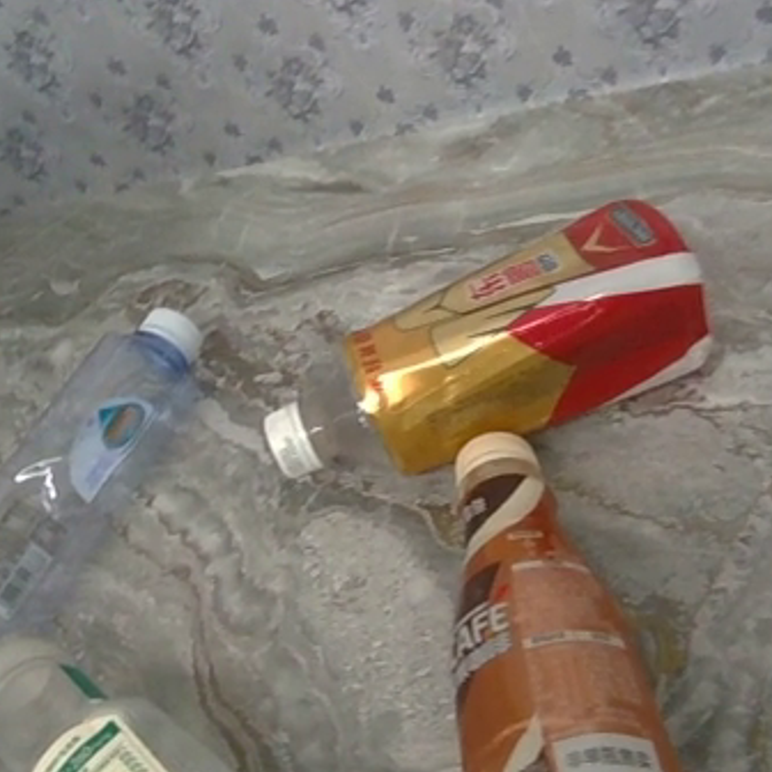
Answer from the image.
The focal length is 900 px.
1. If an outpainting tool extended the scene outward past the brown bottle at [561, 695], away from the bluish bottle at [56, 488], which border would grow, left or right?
right
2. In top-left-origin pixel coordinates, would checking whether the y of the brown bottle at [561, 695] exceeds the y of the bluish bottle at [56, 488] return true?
yes
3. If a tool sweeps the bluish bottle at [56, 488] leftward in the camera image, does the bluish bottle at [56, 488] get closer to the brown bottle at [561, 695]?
no
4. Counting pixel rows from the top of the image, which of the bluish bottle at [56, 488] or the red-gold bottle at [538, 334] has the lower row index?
the red-gold bottle
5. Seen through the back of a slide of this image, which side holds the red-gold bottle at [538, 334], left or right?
left
